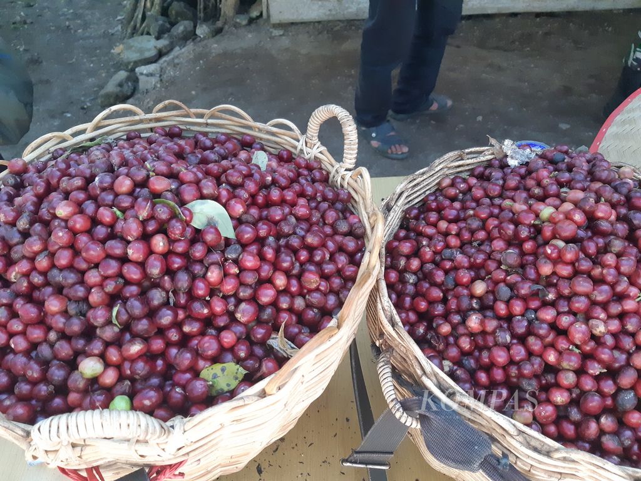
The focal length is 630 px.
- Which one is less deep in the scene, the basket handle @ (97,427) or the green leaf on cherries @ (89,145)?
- The basket handle is the nearer one.
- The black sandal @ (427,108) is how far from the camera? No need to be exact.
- Depth: 2.2 meters.
